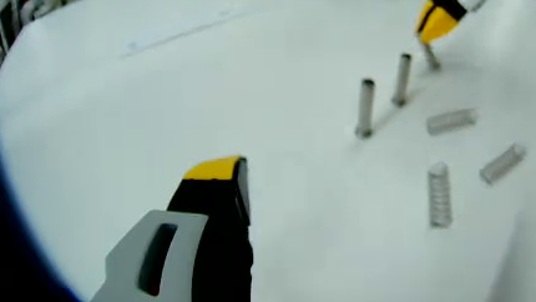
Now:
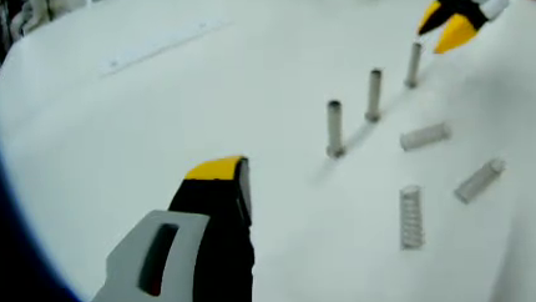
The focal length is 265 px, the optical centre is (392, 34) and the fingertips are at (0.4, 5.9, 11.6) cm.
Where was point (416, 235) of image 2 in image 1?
[445, 213]
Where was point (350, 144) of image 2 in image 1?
[378, 125]
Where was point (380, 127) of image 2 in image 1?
[407, 111]
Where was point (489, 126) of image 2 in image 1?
[511, 114]
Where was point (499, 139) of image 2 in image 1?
[521, 126]
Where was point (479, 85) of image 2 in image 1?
[499, 76]
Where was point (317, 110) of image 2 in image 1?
[344, 94]
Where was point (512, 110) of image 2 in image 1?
[532, 100]
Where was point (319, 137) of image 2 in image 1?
[347, 119]
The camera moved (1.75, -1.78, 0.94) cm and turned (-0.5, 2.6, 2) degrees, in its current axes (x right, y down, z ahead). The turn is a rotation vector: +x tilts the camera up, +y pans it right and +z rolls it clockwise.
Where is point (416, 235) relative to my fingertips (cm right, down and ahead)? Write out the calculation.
Same point in image 1: (445, 213)
Lens distortion: too large to triangulate
Depth ≈ 15.1 cm
Right of the camera ≈ 1.7 cm
Down from the camera ≈ 14.5 cm
From the fingertips = (right, down, depth) - fingertips = (1.7, 14.5, 15.1) - (0.4, 5.9, 11.6) = (1.3, 8.6, 3.5) cm
Is that point where the fingertips would close? no
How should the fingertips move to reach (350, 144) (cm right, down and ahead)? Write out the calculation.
Same point in image 1: (378, 125)
Lens distortion: too large to triangulate
Depth ≈ 23.2 cm
Right of the camera ≈ -3.9 cm
Down from the camera ≈ 10.3 cm
From the fingertips = (right, down, depth) - fingertips = (-3.9, 10.3, 23.2) - (0.4, 5.9, 11.6) = (-4.3, 4.4, 11.6) cm
Is that point where the fingertips would close? no
